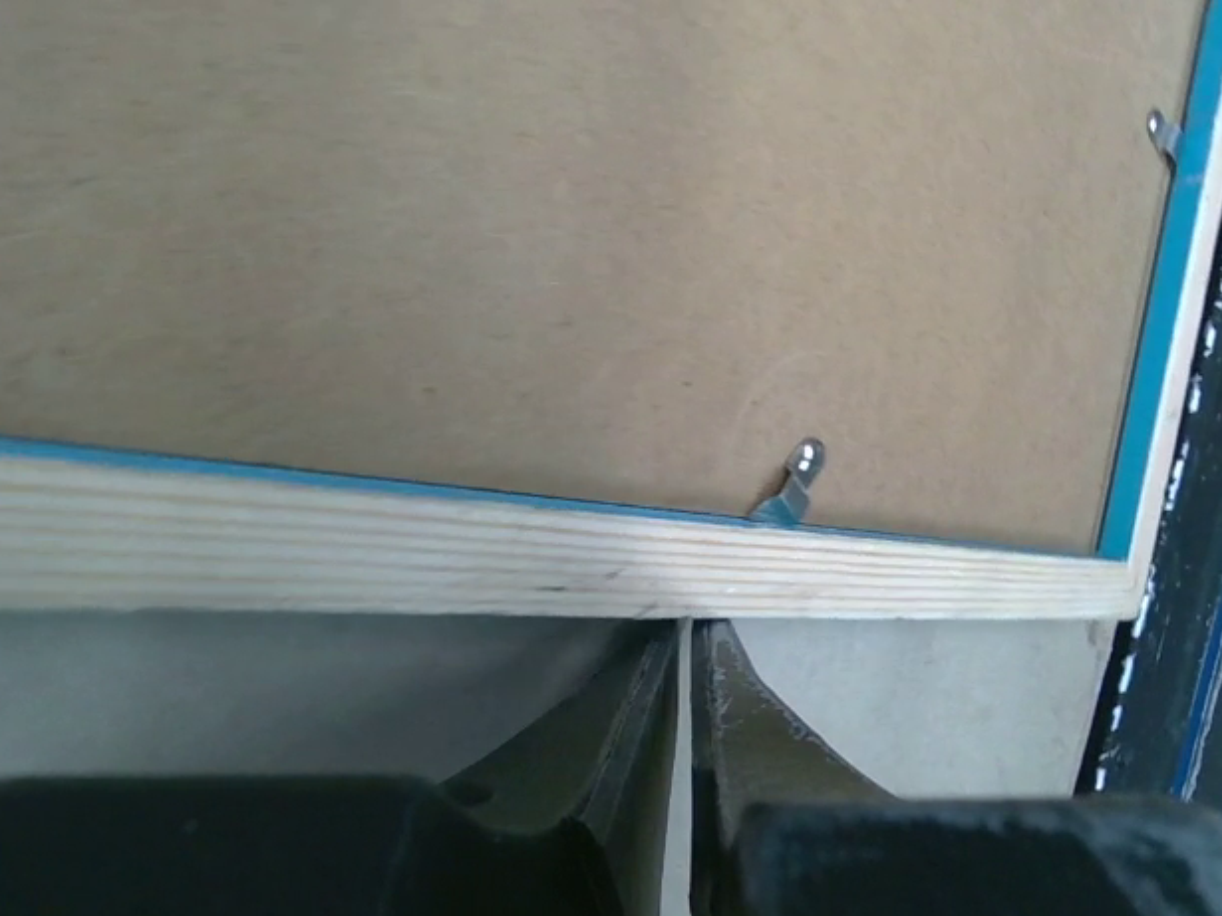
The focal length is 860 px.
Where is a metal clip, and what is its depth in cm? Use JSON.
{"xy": [777, 511], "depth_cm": 15.8}
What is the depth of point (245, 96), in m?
0.095
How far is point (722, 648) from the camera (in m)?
0.124
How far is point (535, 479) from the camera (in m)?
0.127
